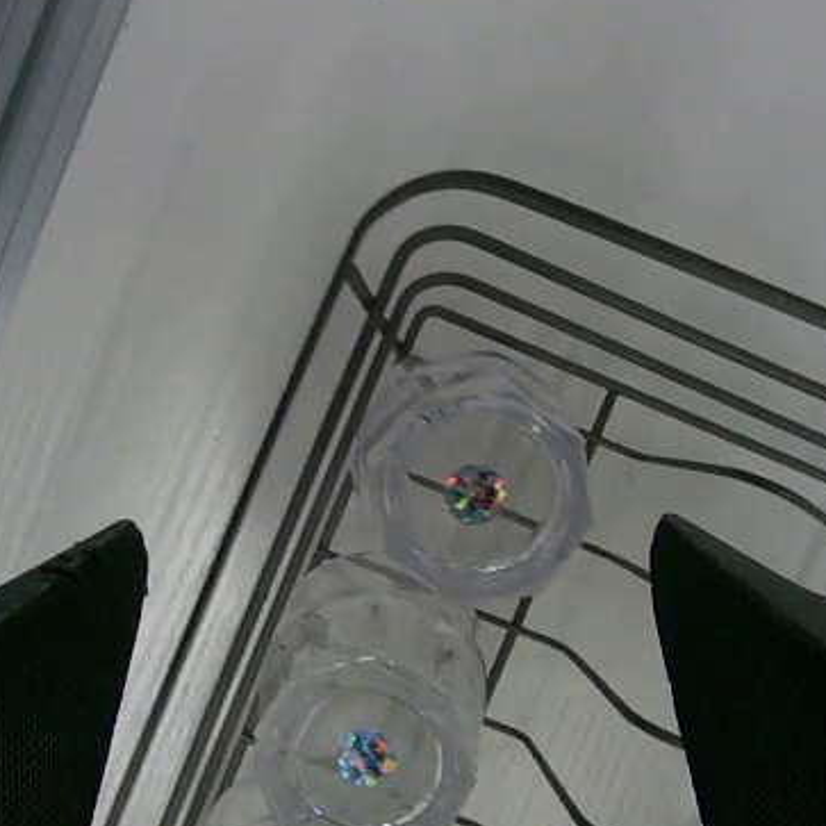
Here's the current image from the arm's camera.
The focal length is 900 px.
side shift to align with the rack at (717, 390) (inches; positive means right) = 4.0
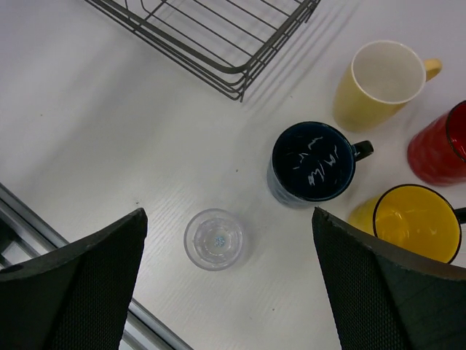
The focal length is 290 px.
side shift to align with the dark blue mug at (313, 160) (inches; use signs: + is right) = 4.2
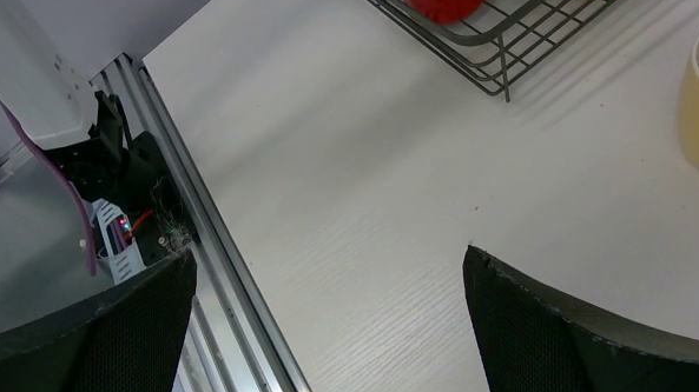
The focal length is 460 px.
side shift to align with the yellow mug at (696, 98) (inches; positive means right) = 8.9
